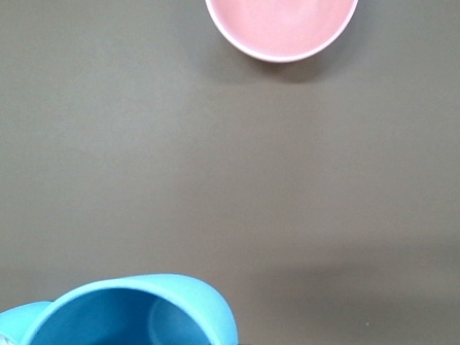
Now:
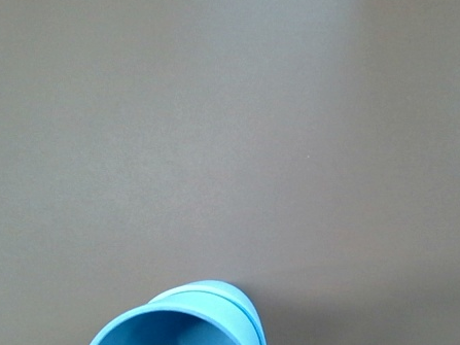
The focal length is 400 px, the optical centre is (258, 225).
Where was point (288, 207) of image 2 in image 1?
[110, 250]
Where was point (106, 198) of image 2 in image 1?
out of view
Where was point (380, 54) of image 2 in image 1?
[200, 151]
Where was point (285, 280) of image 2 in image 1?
hidden
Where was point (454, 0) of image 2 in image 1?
[267, 121]
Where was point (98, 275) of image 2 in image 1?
out of view
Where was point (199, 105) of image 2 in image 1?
[56, 160]
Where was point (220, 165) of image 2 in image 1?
[66, 208]
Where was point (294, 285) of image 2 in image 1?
hidden
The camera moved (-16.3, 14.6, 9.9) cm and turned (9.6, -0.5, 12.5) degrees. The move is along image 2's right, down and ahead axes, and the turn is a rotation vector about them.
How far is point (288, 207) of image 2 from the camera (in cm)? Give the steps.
Match in image 1: (110, 250)
Lens distortion: small
Corrected for the turn = (110, 250) rotated by (-9.6, 0.5, -12.5) degrees = (126, 350)
Shift in x = 126 - 288 = -162 px
Pixels from centre = 126 - 258 = -132 px
Depth = (focal length · move right - pixels from centre · move ahead) / shift = (400 · (-16.3) - (-132) · 9.9) / (-162) = (-6520 - (-1306.8)) / (-162) = -5213.2 / (-162) = 32.2 cm
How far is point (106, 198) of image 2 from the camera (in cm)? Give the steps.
Match in image 1: out of view, so can't triangulate
Depth ≈ 32.3 cm
